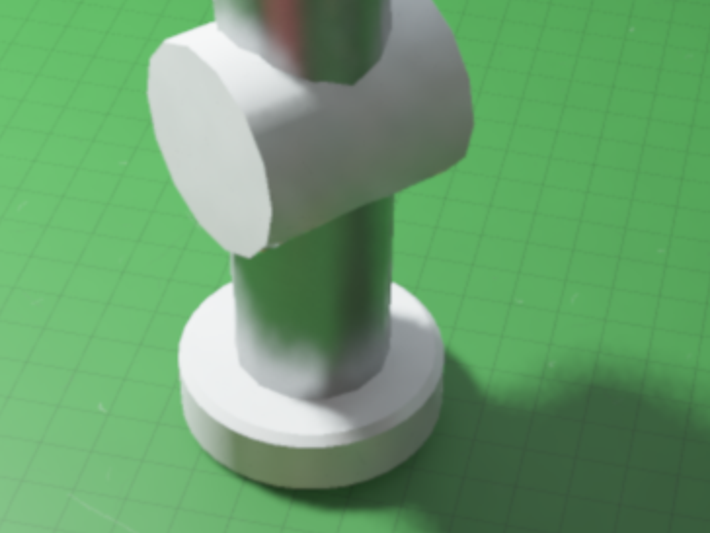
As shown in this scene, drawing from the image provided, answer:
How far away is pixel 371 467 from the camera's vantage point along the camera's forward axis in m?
0.918

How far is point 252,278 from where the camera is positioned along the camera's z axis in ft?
2.891

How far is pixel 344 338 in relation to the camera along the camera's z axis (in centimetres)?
89.6

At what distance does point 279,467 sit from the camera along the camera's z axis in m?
0.911

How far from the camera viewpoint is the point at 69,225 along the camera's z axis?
1.056 m

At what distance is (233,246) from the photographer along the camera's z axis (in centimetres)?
84.7

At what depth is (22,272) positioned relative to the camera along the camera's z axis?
1030 millimetres

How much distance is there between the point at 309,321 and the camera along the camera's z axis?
2.902ft

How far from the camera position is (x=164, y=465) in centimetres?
93.3
